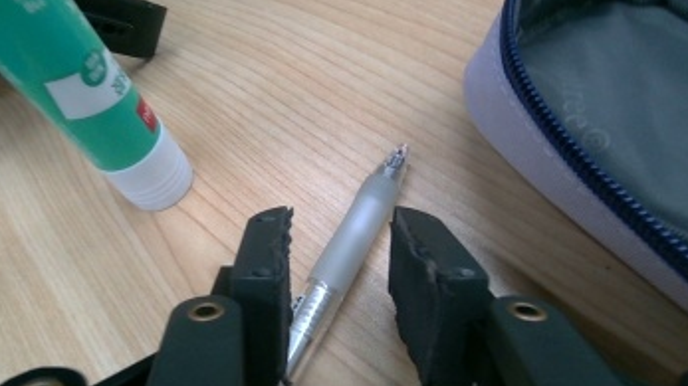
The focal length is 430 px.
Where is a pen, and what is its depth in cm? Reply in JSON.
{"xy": [334, 270], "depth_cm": 12.0}
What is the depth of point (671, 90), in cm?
12.4
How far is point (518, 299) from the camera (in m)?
0.072
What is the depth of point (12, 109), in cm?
20.5
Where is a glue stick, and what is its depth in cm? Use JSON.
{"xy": [22, 22], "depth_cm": 9.3}
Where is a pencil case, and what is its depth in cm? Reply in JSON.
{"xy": [597, 76], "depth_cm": 12.2}
